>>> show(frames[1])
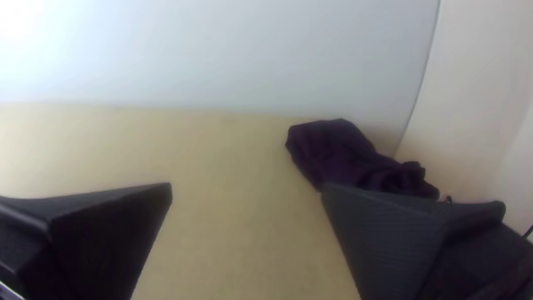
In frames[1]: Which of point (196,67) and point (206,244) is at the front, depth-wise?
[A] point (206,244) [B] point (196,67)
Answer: [A] point (206,244)
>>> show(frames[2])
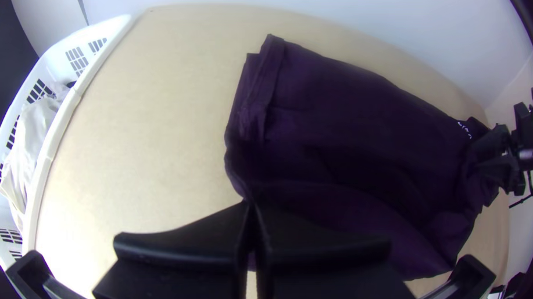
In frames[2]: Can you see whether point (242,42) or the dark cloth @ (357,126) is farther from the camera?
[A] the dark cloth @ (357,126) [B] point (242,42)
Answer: [B] point (242,42)
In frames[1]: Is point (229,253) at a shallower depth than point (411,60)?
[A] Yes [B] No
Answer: [A] Yes
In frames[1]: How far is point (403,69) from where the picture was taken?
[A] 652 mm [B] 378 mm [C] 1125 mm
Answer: [A] 652 mm
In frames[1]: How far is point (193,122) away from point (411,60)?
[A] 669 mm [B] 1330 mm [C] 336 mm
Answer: [A] 669 mm
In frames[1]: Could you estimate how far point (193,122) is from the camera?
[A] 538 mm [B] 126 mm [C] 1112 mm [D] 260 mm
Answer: [A] 538 mm
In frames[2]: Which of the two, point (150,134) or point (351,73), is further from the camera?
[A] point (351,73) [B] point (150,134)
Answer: [A] point (351,73)
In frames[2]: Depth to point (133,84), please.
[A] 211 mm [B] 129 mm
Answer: [A] 211 mm
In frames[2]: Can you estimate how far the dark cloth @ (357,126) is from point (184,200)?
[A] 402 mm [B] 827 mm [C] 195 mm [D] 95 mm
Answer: [C] 195 mm
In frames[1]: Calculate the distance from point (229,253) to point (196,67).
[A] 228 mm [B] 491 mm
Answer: [B] 491 mm
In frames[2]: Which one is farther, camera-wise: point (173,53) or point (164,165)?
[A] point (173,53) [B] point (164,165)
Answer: [A] point (173,53)
